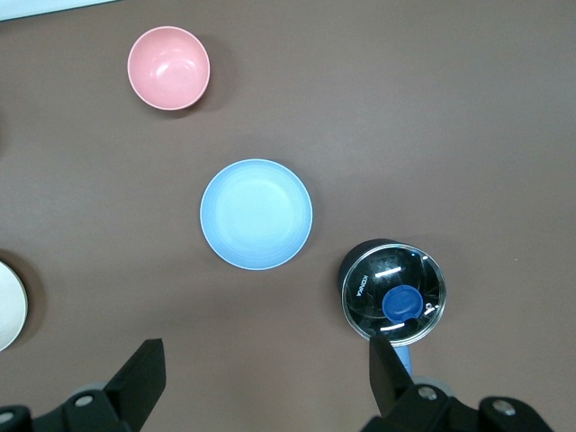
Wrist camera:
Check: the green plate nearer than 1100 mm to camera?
Not in view
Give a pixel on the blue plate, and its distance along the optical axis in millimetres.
(256,212), 639 mm
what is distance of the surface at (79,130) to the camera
632 mm
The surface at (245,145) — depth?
635 mm
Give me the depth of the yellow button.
Not in frame
